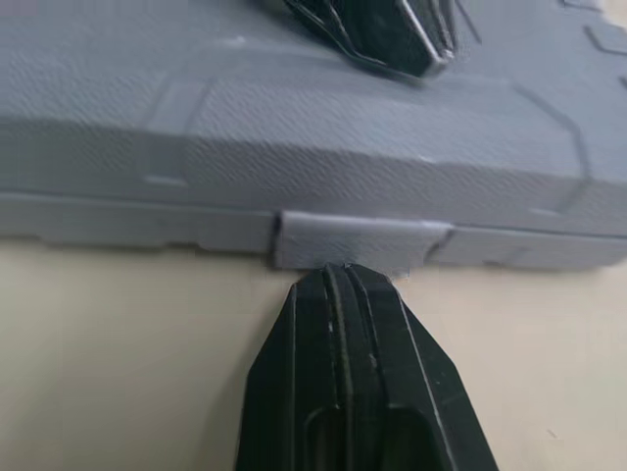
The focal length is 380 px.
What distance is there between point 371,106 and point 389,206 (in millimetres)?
20

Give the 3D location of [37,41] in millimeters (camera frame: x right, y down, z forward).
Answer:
(-50, -35, 69)

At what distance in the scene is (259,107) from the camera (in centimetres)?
7.0

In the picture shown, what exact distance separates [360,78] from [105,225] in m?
0.06

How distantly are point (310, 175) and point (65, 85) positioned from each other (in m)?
0.04

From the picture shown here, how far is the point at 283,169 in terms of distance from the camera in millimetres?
72

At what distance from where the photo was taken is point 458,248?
94 millimetres

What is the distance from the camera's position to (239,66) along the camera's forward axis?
72 mm

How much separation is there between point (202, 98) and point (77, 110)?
0.02m

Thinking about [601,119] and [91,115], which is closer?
[91,115]

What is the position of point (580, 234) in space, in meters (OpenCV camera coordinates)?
(0.065, 0.000, 0.094)

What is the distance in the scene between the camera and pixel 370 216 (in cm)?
8.1

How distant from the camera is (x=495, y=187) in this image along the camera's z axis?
0.08 metres

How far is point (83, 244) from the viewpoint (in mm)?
96

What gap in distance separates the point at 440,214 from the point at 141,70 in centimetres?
6.6

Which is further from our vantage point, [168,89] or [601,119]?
[601,119]

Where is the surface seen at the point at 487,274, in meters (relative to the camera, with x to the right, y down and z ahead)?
(0.050, 0.011, 0.111)

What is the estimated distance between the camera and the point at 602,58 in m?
0.11

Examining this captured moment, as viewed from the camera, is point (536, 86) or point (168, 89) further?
point (536, 86)

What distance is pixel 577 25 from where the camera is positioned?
120 millimetres

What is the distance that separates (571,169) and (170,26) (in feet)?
0.29
